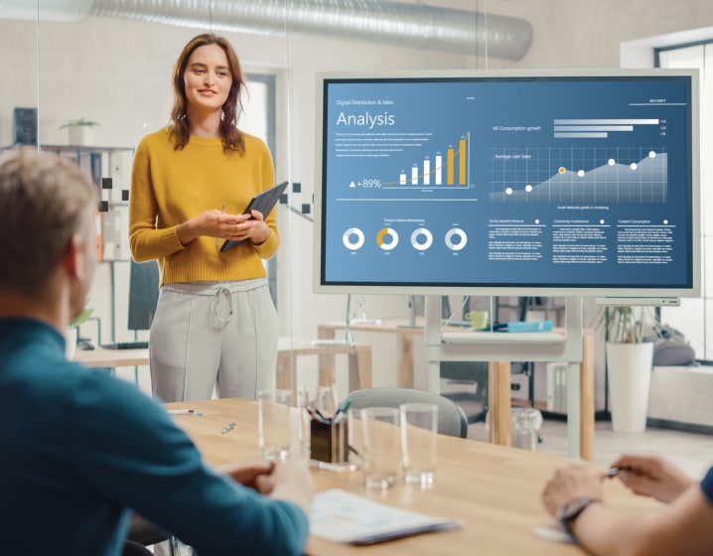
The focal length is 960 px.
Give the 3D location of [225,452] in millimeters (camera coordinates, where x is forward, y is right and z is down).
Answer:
(2094, -285, 380)

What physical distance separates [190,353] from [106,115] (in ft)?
6.99

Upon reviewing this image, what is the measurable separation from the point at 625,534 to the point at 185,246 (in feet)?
7.32

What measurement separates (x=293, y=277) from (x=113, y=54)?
4.96 feet

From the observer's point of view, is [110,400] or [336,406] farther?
[336,406]

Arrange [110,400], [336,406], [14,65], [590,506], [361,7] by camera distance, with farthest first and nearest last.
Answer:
[361,7] → [14,65] → [336,406] → [590,506] → [110,400]

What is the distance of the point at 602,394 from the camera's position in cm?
750

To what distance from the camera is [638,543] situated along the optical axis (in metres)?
1.28

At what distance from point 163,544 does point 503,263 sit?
1558mm

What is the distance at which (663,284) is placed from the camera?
3316 mm

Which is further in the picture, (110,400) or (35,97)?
(35,97)

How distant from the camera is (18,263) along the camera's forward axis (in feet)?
3.89

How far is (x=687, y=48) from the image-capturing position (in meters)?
7.32

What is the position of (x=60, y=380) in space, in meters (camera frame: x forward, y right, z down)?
(1.14, -0.35, 0.12)

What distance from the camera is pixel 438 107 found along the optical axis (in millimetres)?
3445

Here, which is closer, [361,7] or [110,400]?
[110,400]

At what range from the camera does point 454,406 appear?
2619mm

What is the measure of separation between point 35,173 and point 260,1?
4354 millimetres

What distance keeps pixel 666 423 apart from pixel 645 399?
290mm

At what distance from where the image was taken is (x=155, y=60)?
5.02 meters

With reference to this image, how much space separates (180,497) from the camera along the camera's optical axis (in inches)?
46.1

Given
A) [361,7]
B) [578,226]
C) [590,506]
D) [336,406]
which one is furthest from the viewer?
[361,7]

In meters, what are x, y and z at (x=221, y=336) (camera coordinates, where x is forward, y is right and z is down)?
(3.29, -0.46, 0.20)
